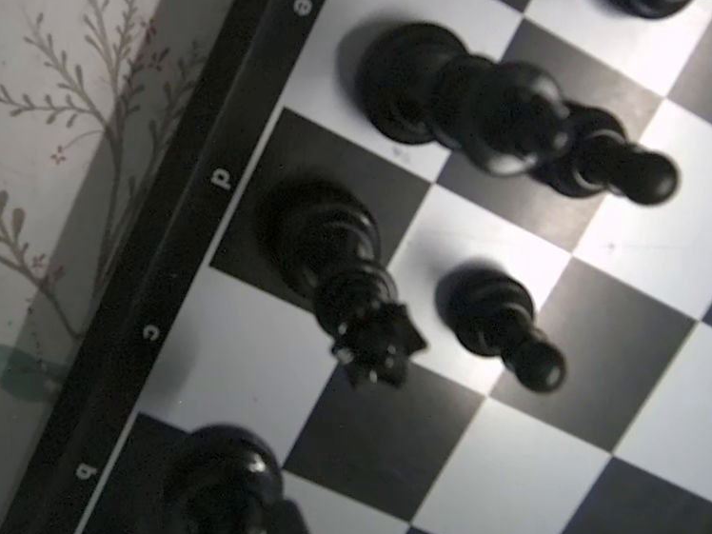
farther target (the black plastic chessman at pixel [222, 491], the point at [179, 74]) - The point at [179, 74].
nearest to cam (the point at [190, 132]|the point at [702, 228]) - The point at [190, 132].
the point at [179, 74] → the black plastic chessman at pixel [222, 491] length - 7.2 cm.
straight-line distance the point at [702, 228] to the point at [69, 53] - 12.9 cm.
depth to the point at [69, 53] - 11.4 cm.
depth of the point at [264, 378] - 13.0 cm.
